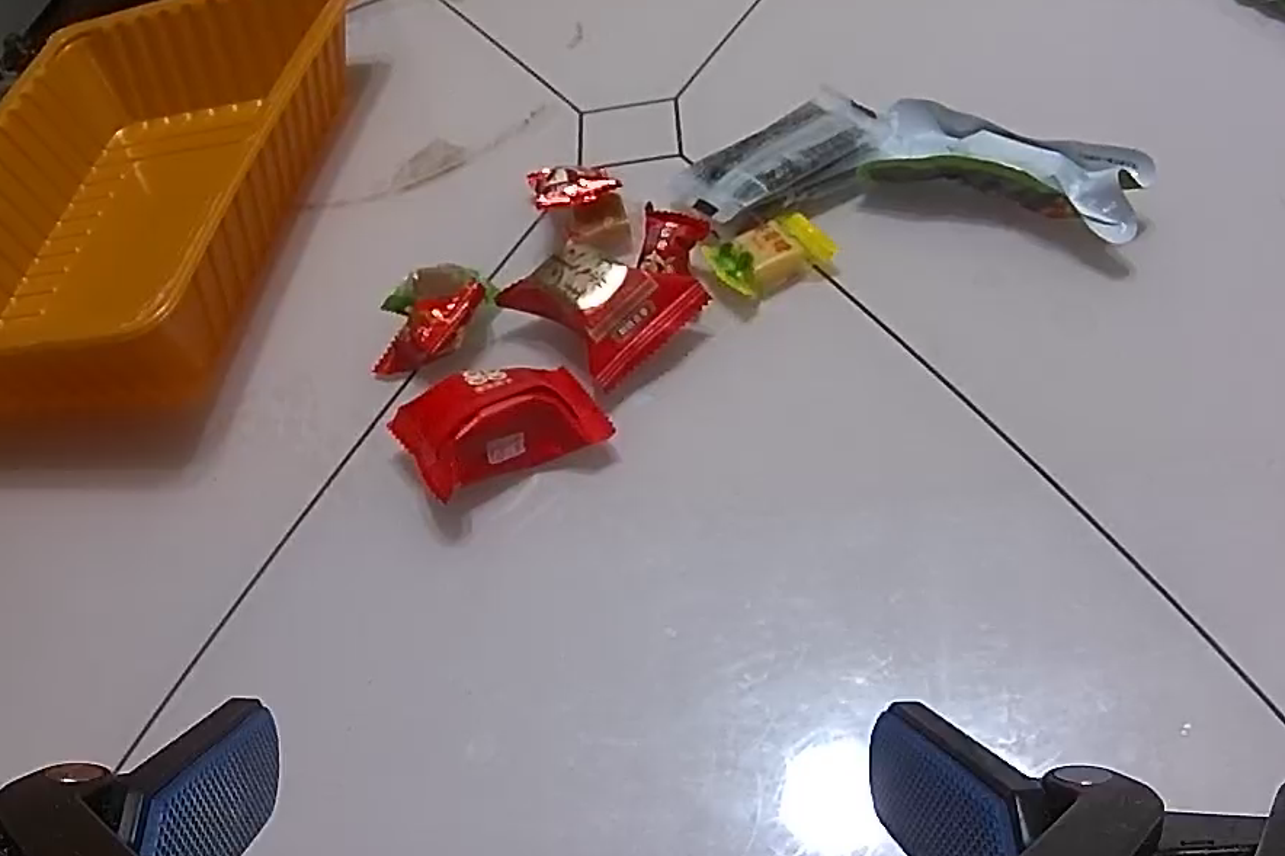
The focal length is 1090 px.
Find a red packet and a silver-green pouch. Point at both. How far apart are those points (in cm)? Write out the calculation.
Red packet: pixel (502, 426), depth ≈ 35.4 cm
Silver-green pouch: pixel (1008, 172), depth ≈ 37.5 cm
Offset across the image ≈ 20.9 cm
Depth offset = 37.5 - 35.4 = 2.1 cm
Distance = √(offset across the image² + depth offset²) = √(20.9² + 2.1²) = 21.0 cm
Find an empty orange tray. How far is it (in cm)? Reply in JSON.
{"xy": [114, 208], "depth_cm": 53.9}
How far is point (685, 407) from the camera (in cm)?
37.2
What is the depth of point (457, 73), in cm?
54.0
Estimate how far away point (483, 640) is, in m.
0.333
